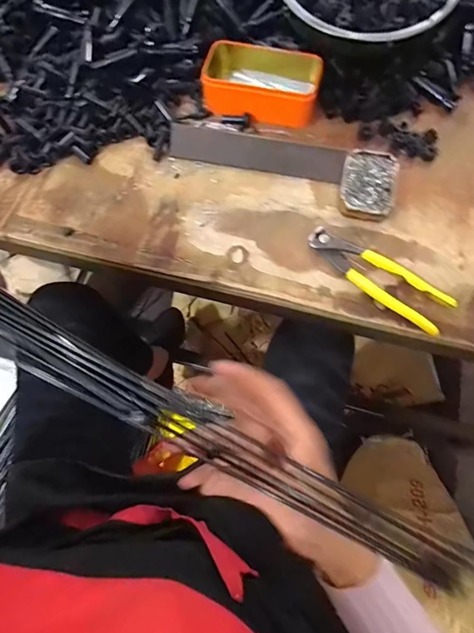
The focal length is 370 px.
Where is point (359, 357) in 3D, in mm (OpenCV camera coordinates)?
(366, 123, 1111)

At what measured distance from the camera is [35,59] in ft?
1.73

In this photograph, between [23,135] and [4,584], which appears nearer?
[4,584]

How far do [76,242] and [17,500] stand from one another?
1.034 feet

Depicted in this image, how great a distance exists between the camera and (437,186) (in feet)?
1.48

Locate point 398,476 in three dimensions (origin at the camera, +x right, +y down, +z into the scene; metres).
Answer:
(0.367, 0.362, 0.844)

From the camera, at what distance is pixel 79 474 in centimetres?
45.8

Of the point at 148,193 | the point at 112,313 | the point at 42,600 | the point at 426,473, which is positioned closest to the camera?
the point at 42,600

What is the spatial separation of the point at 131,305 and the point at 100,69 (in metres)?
0.74

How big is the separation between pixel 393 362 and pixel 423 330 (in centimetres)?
74.3

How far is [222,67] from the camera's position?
504 mm

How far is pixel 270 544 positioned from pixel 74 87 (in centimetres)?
64.7

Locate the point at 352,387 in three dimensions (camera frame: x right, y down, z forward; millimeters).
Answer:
(337, 208, 1086)

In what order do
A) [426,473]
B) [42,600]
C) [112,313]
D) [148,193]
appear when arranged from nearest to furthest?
[42,600]
[148,193]
[426,473]
[112,313]

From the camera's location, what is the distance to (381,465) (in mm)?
875

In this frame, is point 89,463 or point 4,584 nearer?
point 4,584

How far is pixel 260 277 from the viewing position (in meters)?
0.42

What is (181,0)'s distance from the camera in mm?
494

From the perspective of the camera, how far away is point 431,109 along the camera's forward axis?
0.49 meters

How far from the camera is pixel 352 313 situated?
0.40 metres

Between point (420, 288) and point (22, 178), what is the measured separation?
1.627ft

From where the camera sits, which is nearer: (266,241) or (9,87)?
(266,241)

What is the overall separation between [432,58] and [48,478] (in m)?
0.72
